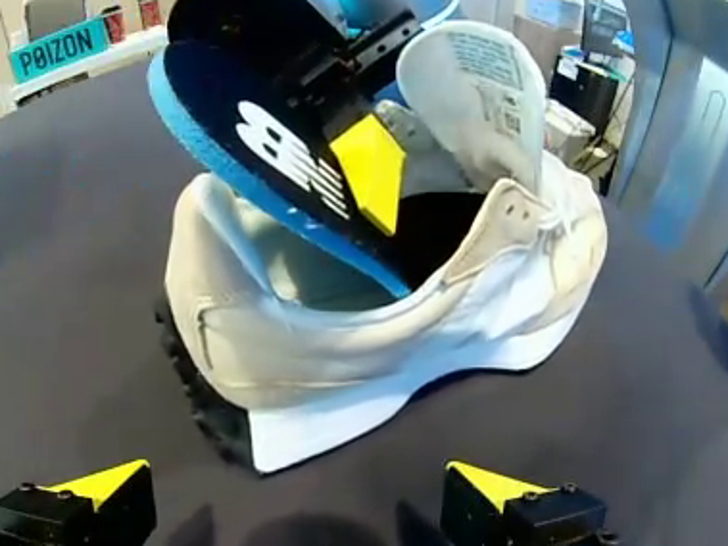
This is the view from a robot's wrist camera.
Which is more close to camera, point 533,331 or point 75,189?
Point 533,331
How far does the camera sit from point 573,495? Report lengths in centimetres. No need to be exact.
7 centimetres
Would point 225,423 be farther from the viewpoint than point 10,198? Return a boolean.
False
